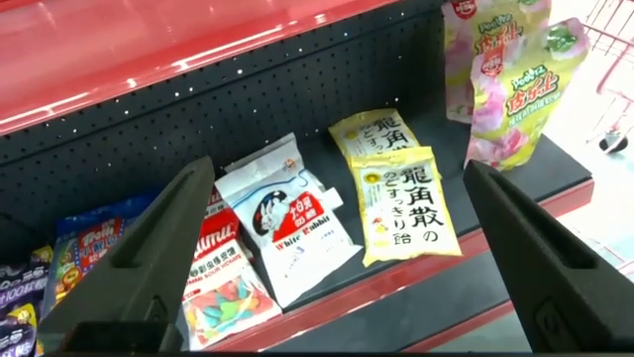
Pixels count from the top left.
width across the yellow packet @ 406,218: 123 mm
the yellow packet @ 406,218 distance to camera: 465 mm
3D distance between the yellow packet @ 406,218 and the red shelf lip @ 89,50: 417 mm
